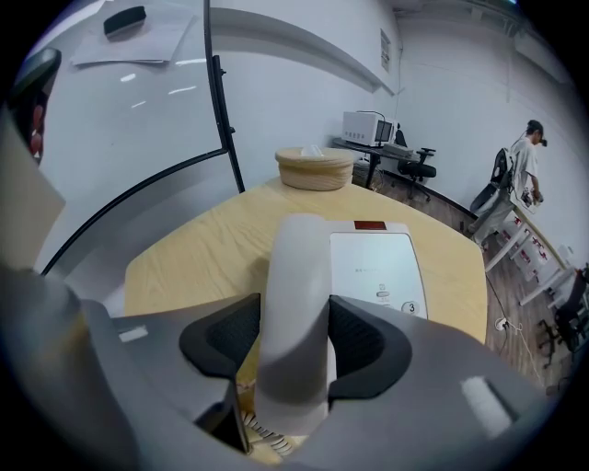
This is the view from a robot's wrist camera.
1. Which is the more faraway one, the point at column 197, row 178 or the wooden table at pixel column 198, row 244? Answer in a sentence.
Between the wooden table at pixel column 198, row 244 and the point at column 197, row 178, the one that lies farther from the camera is the point at column 197, row 178.
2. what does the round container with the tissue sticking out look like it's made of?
It looks like it's made of woven natural fibre, like a basket.
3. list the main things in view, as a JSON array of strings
["telephone", "gripper", "table", "tissue basket", "whiteboard", "eraser", "office chairs", "desk", "person"]
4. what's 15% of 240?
36
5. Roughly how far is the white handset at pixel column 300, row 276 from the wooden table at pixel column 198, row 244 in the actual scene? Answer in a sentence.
The actual distance between the white handset at pixel column 300, row 276 and the wooden table at pixel column 198, row 244 is close to 241 mm.
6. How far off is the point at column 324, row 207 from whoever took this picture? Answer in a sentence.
The camera depth at the point at column 324, row 207 is 303 mm.
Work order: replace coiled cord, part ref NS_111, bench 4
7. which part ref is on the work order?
The part ref is NS_111.
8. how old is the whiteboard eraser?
Can't tell from the photo.
